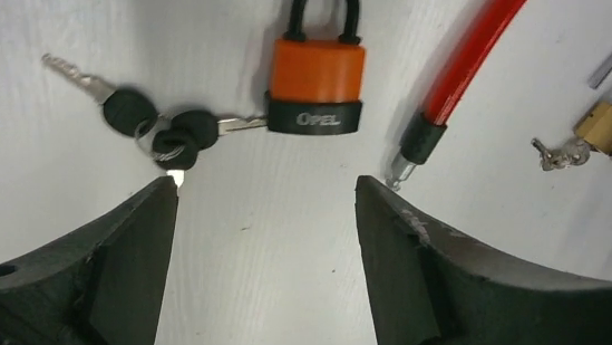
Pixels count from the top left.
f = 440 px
fingertip distance (the padlock located at (317, 74)) (cm): 6.5
fingertip distance (the key located at (128, 112)) (cm): 8.2
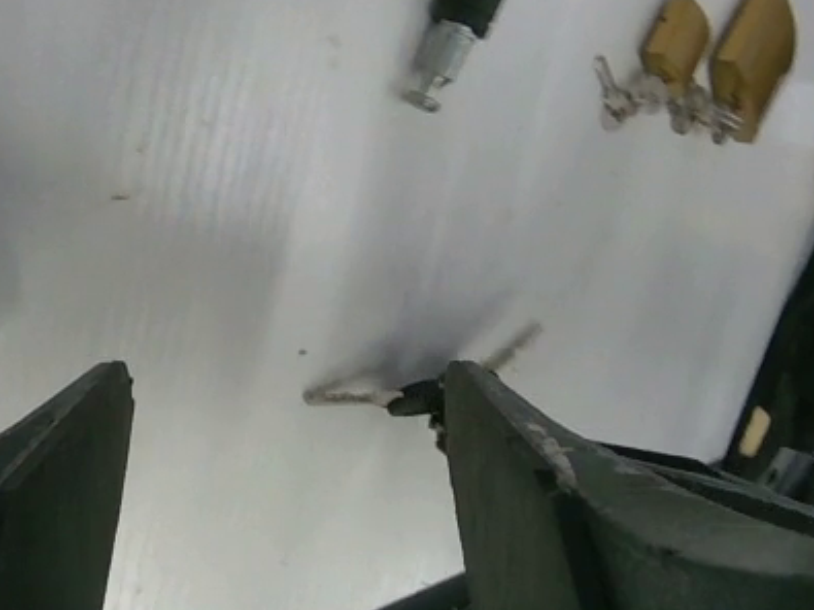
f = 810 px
fingertip distance (the larger brass padlock located at (753, 58)) (cm): 29.0
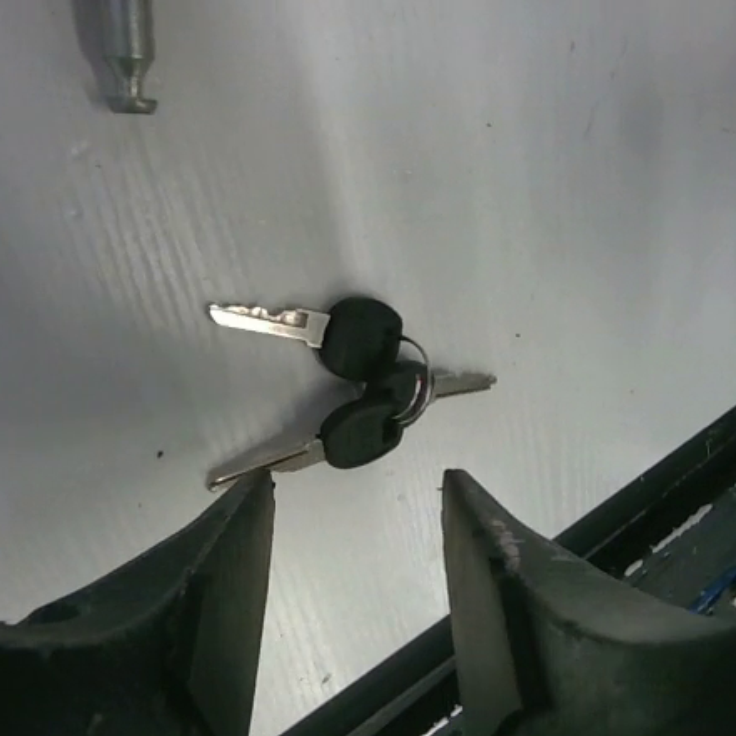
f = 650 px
fingertip distance (the key located at (352, 337)) (cm): 4.0
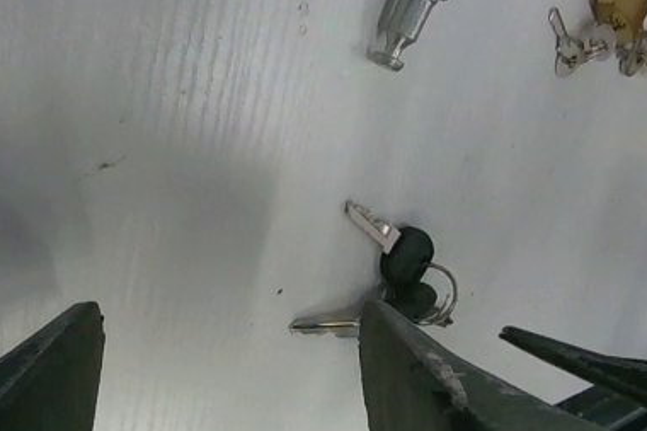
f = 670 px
fingertip distance (the key located at (407, 247)) (cm): 10.4
